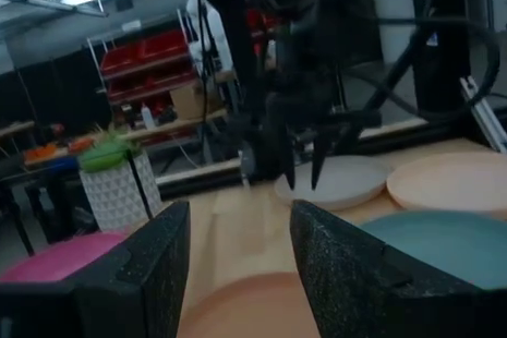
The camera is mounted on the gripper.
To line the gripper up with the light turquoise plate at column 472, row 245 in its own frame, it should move 25.8 cm to the right and 15.6 cm down.
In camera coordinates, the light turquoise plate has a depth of 36.5 cm.
